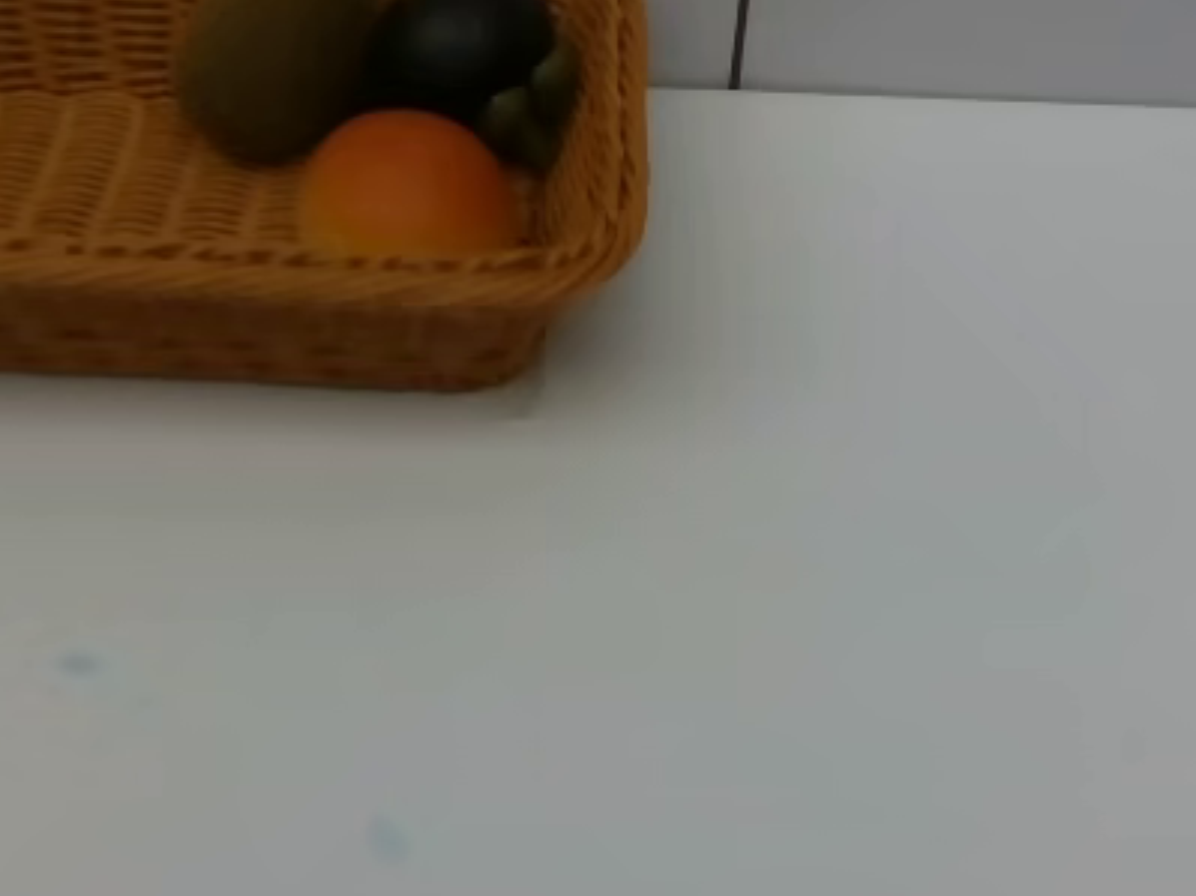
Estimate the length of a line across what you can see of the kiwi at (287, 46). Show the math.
Physical size ≈ 6.2 cm
Opposite edges: (197, 10), (358, 75)
Apparent size = √((358 − 197)² + (75 − 10)²) = 174 px
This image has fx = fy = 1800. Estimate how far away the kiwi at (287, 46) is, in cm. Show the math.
Distance = focal length × physical size ÷ apparent size = 1800 × 6.2 ÷ 174 = 64.1 cm
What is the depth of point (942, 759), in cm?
50.6
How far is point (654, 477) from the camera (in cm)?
58.2
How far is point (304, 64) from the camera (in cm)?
65.7
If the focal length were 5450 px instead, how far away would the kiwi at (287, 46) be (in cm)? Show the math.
Distance = focal length × physical size ÷ apparent size = 5450 × 6.2 ÷ 174 = 194.2 cm
